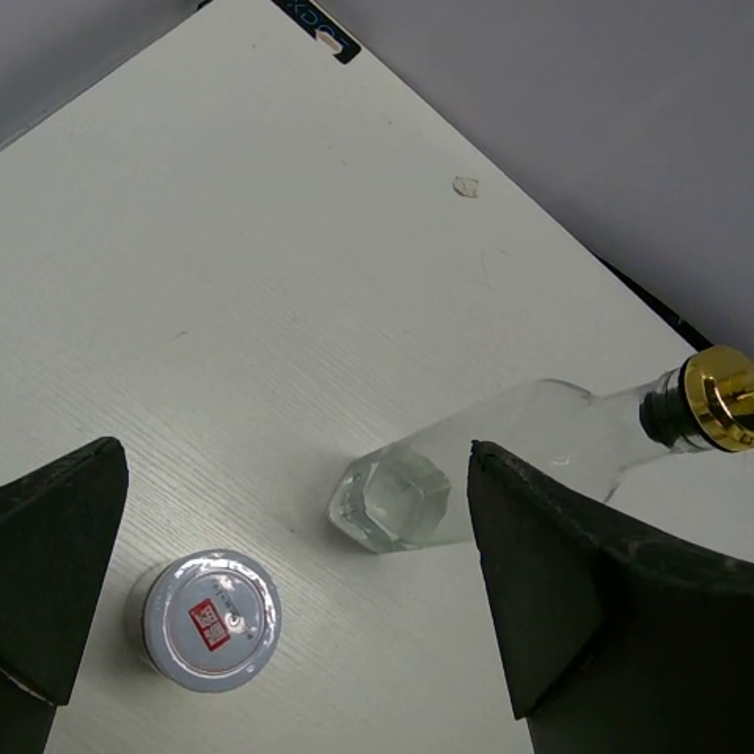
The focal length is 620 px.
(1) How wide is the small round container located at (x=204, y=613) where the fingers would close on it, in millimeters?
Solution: 64 mm.
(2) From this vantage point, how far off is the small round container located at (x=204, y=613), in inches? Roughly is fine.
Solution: 11 in.
